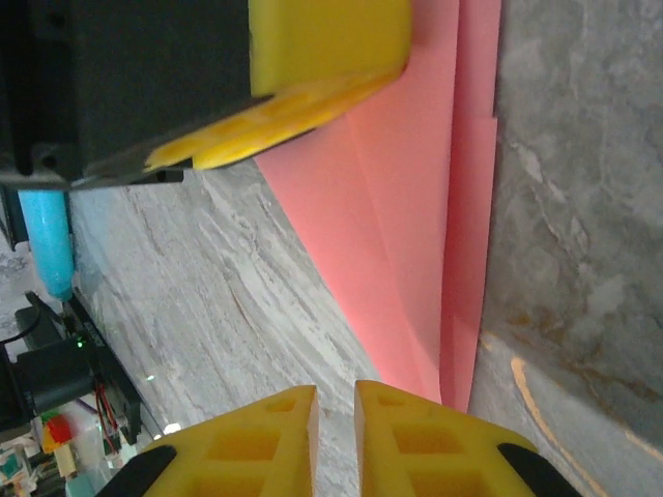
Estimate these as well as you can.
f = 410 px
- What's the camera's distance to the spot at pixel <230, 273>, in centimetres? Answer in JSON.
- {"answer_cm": 19.4}
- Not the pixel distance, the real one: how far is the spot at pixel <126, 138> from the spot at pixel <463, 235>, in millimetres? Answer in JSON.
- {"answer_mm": 78}
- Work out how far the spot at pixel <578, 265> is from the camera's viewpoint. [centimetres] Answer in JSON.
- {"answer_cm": 8.6}
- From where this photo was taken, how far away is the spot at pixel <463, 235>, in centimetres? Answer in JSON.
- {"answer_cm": 10.3}
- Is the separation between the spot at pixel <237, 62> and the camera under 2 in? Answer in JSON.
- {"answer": false}
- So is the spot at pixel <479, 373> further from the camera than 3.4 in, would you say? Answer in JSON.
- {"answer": true}
